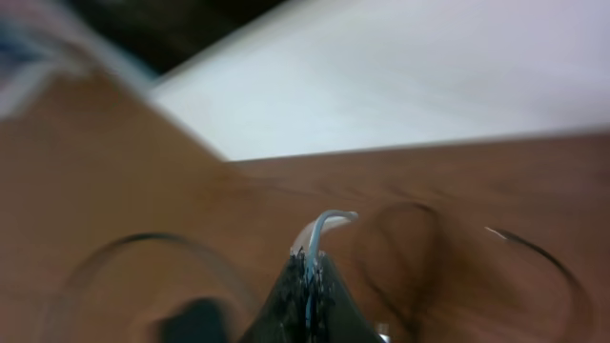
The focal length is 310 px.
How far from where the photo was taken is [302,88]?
67.0 centimetres

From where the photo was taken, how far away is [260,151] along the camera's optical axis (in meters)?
1.018

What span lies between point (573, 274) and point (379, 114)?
40.3cm

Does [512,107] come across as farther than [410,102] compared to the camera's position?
No

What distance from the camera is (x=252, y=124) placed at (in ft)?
2.923

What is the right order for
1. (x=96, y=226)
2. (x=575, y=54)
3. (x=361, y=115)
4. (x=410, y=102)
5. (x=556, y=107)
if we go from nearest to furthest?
(x=575, y=54), (x=556, y=107), (x=410, y=102), (x=361, y=115), (x=96, y=226)

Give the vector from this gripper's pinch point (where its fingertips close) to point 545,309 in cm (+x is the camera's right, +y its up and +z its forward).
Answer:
(31.9, -14.8, 30.6)

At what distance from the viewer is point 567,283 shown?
402mm

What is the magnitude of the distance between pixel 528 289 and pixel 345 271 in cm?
29.9

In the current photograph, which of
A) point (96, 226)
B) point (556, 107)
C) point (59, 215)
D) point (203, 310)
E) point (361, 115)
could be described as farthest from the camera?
point (96, 226)

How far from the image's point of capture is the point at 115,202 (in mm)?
928

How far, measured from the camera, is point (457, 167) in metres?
0.596

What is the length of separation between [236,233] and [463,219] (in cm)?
60.7

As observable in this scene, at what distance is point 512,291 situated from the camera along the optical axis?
1.421 feet

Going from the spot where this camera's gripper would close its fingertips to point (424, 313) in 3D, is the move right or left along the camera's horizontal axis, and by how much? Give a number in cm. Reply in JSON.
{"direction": "right", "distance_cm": 19.3}

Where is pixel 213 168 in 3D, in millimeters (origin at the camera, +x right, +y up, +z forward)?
(-332, 6, 1166)

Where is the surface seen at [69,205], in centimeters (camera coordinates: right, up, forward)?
(-64.3, -9.8, 84.5)

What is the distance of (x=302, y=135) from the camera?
83.7cm

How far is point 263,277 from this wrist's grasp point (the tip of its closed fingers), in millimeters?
690

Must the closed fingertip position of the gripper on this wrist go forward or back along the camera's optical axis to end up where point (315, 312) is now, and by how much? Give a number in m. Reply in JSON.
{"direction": "back", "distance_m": 0.029}

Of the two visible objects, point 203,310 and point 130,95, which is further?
point 130,95

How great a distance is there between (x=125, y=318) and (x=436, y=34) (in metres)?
1.104

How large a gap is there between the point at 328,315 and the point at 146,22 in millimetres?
902

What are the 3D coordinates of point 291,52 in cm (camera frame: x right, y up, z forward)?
(-2.1, 22.5, 59.5)

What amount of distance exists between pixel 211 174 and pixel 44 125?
0.505m

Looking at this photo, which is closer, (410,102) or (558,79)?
(558,79)

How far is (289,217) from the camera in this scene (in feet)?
2.646
